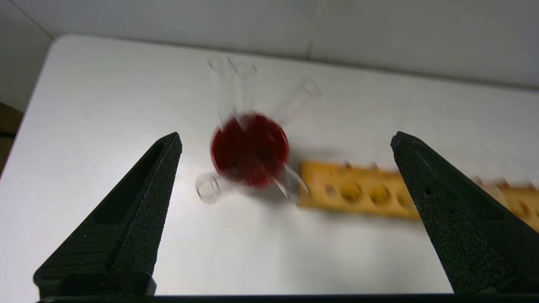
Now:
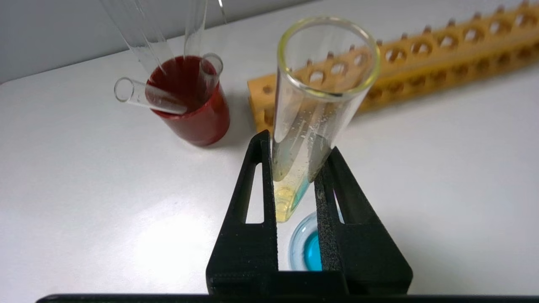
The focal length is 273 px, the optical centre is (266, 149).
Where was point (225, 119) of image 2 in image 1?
hidden
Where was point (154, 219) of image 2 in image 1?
[174, 243]
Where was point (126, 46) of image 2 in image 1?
[199, 45]
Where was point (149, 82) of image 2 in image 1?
[218, 131]
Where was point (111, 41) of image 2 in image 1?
[188, 38]
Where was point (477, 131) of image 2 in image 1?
hidden
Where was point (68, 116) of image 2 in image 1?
[123, 100]
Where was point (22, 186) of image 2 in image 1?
[62, 156]
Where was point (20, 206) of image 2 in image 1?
[55, 177]
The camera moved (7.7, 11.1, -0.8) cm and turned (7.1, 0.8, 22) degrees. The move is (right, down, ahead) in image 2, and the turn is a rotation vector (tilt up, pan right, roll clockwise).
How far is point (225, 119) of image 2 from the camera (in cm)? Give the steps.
Same point in image 1: hidden, so can't triangulate
Depth: about 34.1 cm
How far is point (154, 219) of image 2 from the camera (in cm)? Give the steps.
Same point in image 1: (174, 243)
Lens distortion: small
Without the rotation = (174, 243) rotated by (-7.1, -0.8, -22) degrees = (216, 313)
Shift in y = 313 - 219 = 94 px
Pixels from centre = 313 - 149 = 164 px
Depth = (focal length * move down - pixels from centre * move ahead) / shift = (273 * 11.1 - 164 * (-0.8)) / 94 = (3030.3 - (-131.2)) / 94 = 3161.5 / 94 = 33.6 cm
